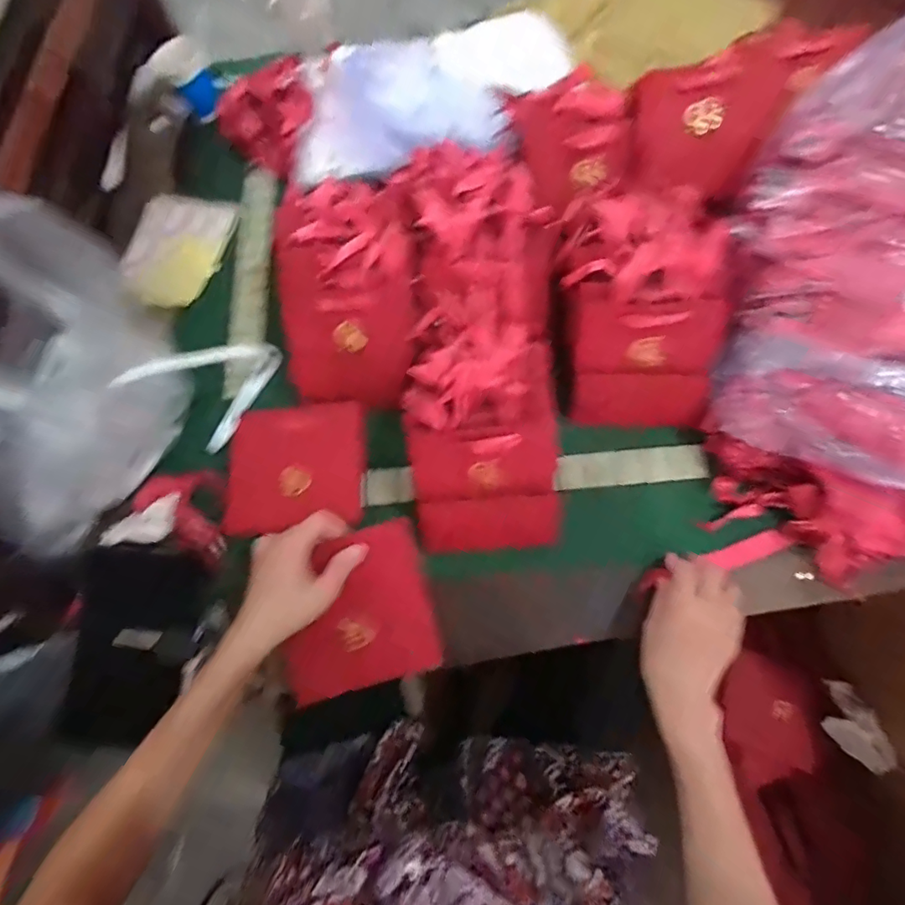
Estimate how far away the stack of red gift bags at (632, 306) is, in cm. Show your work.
Endpoints: (639, 189), (639, 428)
Physical span ≈ 26.4 cm
Span in pixels = 428 - 189 = 239 px
Focal length ≈ 490 px
Depth = focal length × physical span / span in pixels = 490 × 26.4 / 239 = 54.1 cm
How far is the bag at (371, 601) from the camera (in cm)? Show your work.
Endpoints: (280, 652), (432, 608)
Physical span ≈ 15.0 cm
Span in pixels = √((432 - 280)² + (652 - 608)²) = 158 px
Depth = focal length × physical span / span in pixels = 490 × 15.0 / 158 = 46.5 cm
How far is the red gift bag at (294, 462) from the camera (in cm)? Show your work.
Endpoints: (227, 468), (365, 468)
Physical span ≈ 15.3 cm
Span in pixels = 365 - 227 = 138 px
Depth = focal length × physical span / span in pixels = 490 × 15.3 / 138 = 54.3 cm
